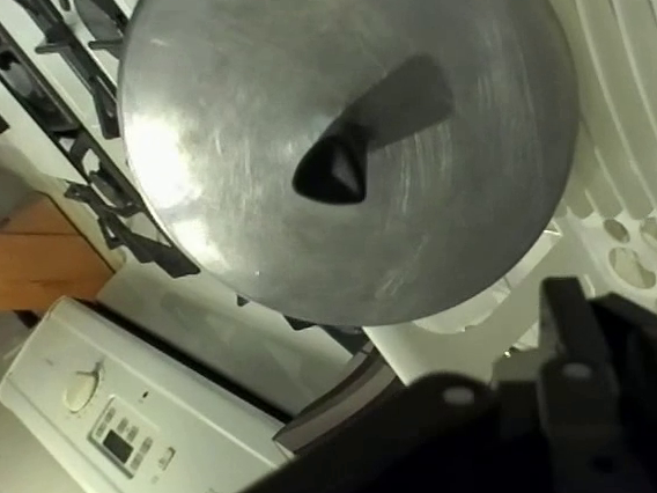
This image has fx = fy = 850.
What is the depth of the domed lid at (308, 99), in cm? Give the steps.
True span: about 15.2 cm
Opposite edges: (123, 62), (572, 152)
Apparent span = sqrt((572 - 123)^2 + (152 - 62)^2) = 458 px
Distance from the camera = focal length * true span / apparent span = 850 * 15.2 / 458 = 28.2 cm
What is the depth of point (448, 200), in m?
0.29
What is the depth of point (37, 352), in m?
1.15
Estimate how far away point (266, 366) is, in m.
0.93
